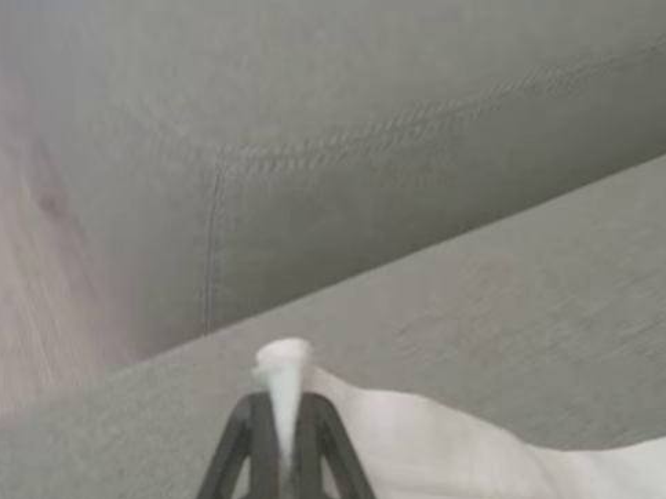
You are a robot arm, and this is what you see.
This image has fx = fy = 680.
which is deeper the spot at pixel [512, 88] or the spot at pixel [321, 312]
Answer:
spot at pixel [512, 88]
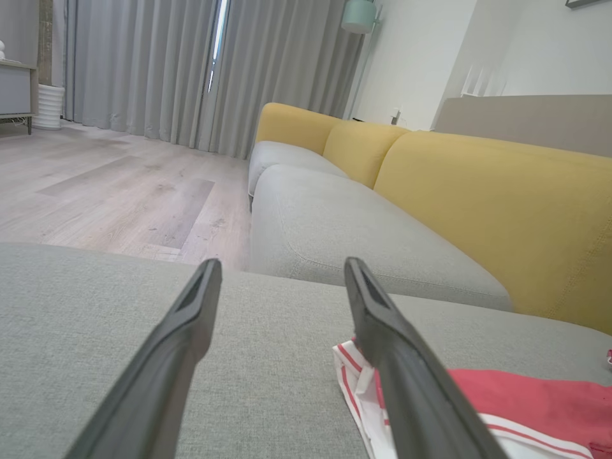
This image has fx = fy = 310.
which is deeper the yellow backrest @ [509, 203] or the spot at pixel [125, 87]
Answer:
spot at pixel [125, 87]
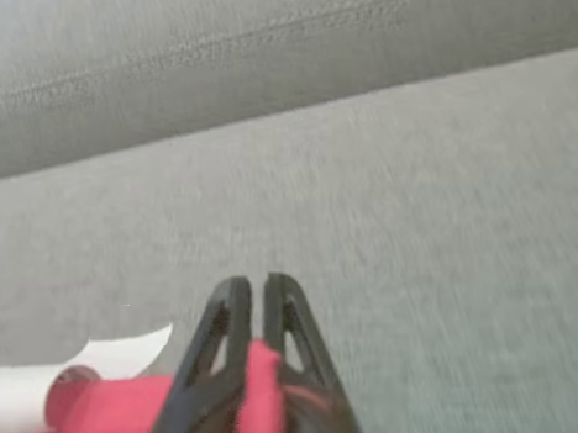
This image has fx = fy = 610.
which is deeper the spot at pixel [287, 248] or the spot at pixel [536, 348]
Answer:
spot at pixel [287, 248]
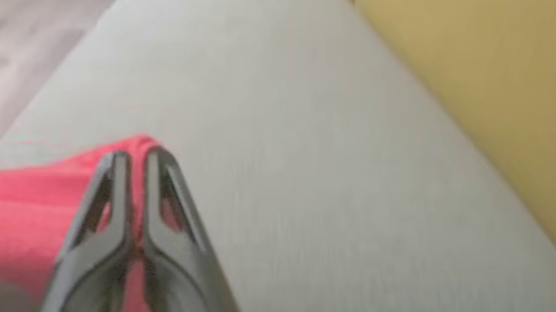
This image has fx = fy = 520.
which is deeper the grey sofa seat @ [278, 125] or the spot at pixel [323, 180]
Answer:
grey sofa seat @ [278, 125]
